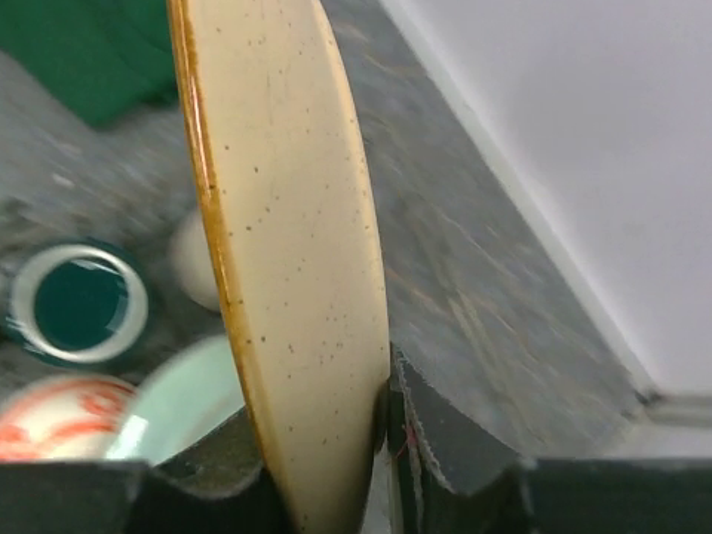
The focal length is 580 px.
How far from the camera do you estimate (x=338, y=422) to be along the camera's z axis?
104 millimetres

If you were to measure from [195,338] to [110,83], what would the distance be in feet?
0.687

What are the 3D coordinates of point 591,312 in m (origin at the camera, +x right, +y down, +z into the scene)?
(0.256, 0.049, 0.626)

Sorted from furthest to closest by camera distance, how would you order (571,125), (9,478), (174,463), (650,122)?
(571,125) → (650,122) → (174,463) → (9,478)

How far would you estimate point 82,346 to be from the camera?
1.139ft

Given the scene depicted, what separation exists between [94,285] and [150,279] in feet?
0.337

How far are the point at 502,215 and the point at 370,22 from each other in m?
0.234

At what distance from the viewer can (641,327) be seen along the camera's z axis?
2.040 ft

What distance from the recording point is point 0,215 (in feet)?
1.403

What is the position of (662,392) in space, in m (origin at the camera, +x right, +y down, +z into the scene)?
(0.350, 0.143, 0.650)

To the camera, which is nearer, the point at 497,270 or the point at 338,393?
the point at 338,393

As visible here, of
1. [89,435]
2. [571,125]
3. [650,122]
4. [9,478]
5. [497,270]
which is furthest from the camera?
[497,270]

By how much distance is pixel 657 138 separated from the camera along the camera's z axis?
485 millimetres

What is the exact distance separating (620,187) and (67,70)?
484mm

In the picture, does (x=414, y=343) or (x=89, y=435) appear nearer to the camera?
(x=89, y=435)

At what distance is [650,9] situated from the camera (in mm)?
432

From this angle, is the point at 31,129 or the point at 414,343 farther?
the point at 414,343

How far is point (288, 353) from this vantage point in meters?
0.090

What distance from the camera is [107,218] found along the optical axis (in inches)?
17.91

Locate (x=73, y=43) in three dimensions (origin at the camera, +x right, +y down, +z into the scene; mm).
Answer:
(-217, -171, 447)

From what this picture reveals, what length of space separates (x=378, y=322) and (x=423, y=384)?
1.8 cm

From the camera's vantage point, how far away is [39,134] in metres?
0.447

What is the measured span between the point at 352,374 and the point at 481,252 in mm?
488
